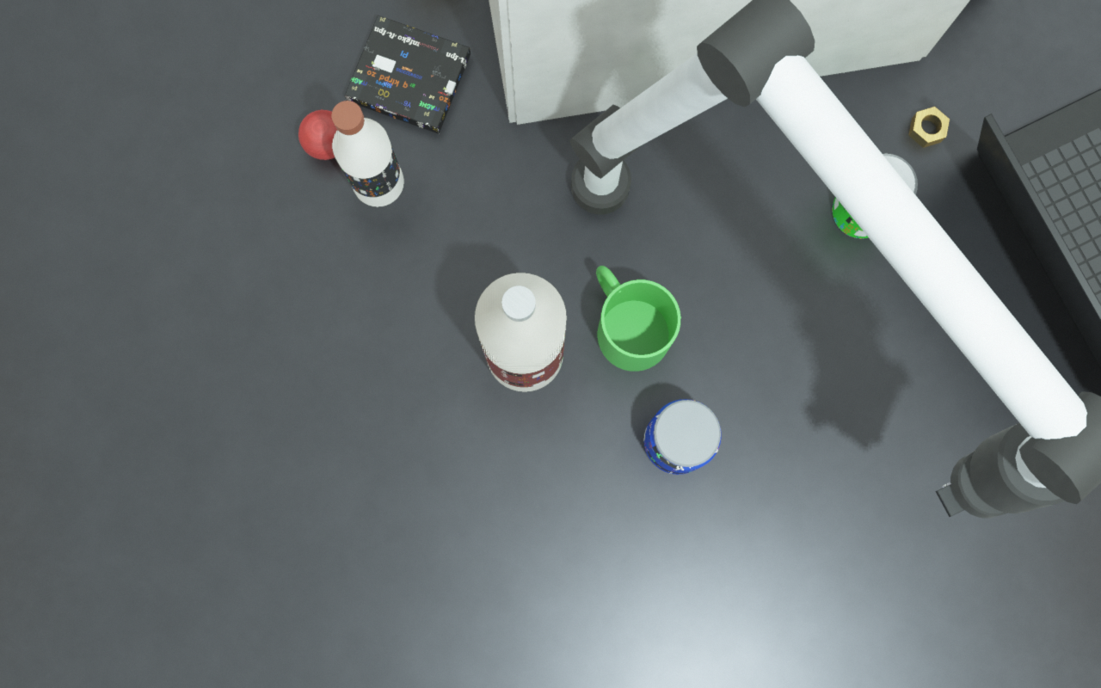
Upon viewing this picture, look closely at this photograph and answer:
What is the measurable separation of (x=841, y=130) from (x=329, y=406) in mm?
781

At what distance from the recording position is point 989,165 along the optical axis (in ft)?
4.669

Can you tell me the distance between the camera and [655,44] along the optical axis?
1.296m

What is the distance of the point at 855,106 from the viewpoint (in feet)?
4.843

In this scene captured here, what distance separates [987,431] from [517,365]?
0.572 metres

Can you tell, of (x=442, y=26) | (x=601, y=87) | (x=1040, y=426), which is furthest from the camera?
(x=442, y=26)

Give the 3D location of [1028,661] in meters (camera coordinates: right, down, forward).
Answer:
(0.527, 0.350, 1.377)

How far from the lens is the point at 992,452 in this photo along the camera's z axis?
0.939m

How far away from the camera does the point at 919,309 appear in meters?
1.438

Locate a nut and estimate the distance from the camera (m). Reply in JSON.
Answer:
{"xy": [933, 118], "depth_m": 1.462}

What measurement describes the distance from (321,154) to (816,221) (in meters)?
0.577

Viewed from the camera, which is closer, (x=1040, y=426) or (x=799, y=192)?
(x=1040, y=426)

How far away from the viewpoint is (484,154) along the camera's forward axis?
146.6cm

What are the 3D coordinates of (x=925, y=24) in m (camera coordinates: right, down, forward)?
(0.411, -0.351, 1.370)

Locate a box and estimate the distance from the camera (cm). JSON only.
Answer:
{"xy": [408, 74], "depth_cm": 145.8}

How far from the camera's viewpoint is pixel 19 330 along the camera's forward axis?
1432 millimetres

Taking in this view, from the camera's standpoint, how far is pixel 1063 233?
4.722 feet

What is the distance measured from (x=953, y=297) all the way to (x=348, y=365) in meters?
0.784

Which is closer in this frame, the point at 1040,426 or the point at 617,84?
the point at 1040,426
